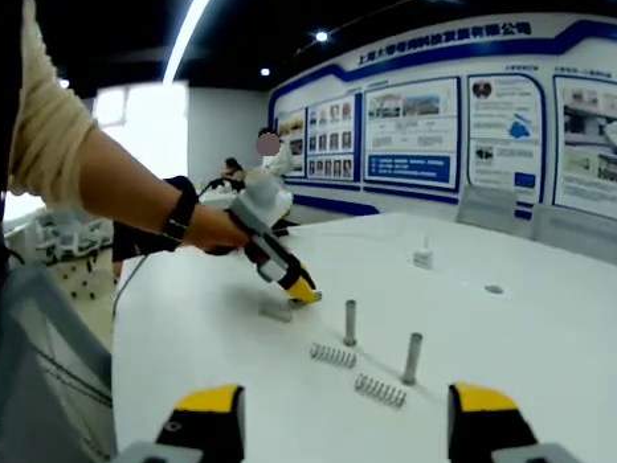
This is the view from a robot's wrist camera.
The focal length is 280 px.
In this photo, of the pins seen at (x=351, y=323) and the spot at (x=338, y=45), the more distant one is the spot at (x=338, y=45).
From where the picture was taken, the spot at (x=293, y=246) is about 0.74 meters away.
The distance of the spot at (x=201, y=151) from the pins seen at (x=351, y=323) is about 4.80 meters.
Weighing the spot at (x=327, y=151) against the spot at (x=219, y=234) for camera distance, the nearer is the spot at (x=219, y=234).
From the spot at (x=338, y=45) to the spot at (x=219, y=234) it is 3.63 meters.
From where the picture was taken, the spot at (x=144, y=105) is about 3.69 meters away.
